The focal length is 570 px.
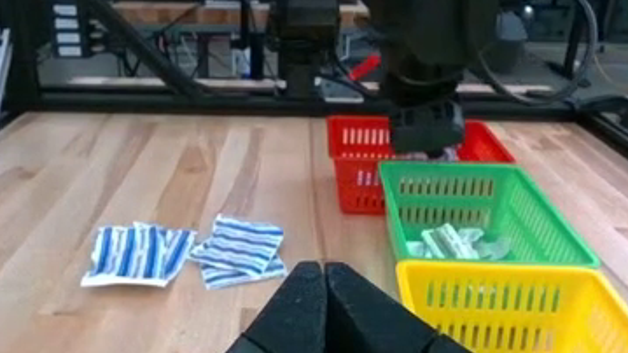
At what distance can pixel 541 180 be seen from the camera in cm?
58.8

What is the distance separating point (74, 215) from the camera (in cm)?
47.3

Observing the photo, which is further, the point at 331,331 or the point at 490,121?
the point at 490,121

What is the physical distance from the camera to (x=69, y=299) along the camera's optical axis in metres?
0.367

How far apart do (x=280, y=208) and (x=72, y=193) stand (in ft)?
0.639

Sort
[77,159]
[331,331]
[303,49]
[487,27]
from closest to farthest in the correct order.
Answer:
[331,331]
[487,27]
[77,159]
[303,49]

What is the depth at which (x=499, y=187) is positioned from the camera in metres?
0.463

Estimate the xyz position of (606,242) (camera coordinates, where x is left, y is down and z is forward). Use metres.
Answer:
(-0.236, 0.053, 0.473)

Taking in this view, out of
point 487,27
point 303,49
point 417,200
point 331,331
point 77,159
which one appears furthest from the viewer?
point 303,49

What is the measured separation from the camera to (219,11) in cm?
174.7

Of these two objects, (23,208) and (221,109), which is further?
(221,109)

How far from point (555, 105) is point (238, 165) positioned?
445 mm

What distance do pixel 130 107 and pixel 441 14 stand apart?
1.630 ft

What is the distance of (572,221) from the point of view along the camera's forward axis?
50.7 cm

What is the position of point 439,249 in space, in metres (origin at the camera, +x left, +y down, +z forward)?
(-0.088, 0.051, 0.405)

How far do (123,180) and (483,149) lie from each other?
345mm

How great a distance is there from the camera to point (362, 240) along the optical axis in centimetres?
45.8

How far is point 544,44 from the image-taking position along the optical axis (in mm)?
4690

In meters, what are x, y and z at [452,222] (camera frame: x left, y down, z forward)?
(-0.111, 0.038, 0.469)

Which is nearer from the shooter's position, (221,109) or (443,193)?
(443,193)

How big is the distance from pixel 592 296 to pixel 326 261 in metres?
0.181

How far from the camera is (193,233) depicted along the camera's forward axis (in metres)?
0.447

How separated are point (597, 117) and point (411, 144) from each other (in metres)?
0.413
